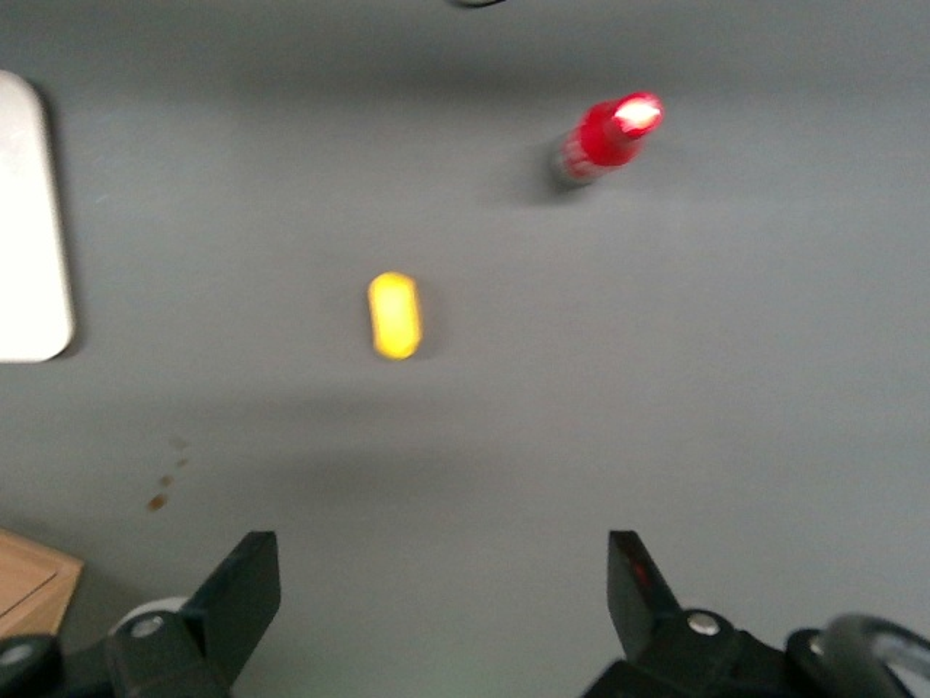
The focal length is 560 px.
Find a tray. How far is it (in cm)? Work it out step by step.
Position in the image: (34, 218)
Opposite edges: (38, 96), (38, 361)
Size in pixels = 361 - 96 = 265 px
Physical size ~ 25.2 cm
Depth = focal length * physical size / size in pixels = 560 * 25.2 / 265 = 53.3 cm
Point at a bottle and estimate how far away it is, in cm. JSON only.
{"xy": [606, 138], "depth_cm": 39.2}
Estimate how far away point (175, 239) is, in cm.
54.2
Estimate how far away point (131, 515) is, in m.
0.592
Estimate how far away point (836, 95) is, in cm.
53.1
